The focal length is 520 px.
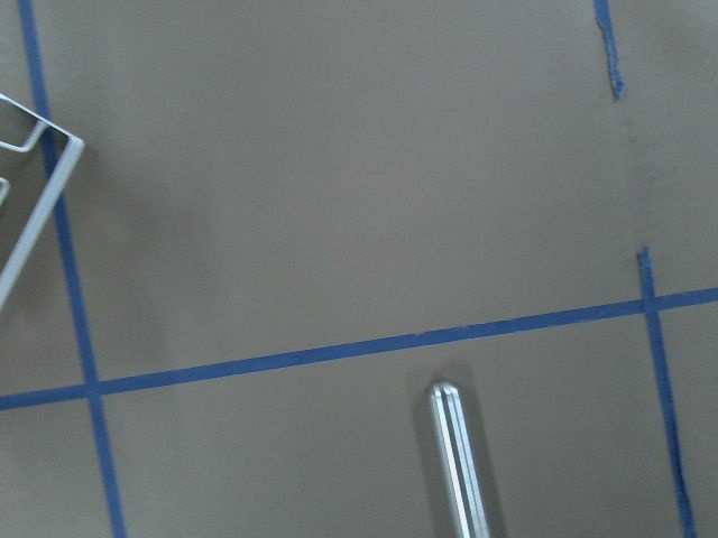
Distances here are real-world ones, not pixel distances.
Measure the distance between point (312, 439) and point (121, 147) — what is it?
0.814 ft

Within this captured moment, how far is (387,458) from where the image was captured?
37.0 cm

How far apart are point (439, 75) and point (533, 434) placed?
0.262 meters

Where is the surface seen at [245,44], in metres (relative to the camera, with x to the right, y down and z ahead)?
(-0.081, -0.162, 0.370)

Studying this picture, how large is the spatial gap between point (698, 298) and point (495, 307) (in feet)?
0.473

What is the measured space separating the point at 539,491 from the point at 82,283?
0.356m

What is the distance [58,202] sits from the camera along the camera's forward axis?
0.369 m

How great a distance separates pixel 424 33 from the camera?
36.9 cm

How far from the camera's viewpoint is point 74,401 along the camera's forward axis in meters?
0.371

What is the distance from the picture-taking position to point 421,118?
370 mm

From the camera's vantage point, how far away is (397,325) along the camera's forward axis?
0.370 meters

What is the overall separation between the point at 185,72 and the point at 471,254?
241mm

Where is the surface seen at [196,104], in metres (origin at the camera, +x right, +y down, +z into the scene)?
(-0.115, -0.119, 0.370)

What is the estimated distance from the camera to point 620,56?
14.49 inches

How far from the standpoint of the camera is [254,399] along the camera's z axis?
37.1 cm

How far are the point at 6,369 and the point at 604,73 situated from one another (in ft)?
1.556

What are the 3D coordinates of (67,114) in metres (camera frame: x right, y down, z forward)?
(-0.207, -0.112, 0.370)

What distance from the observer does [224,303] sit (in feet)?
1.216
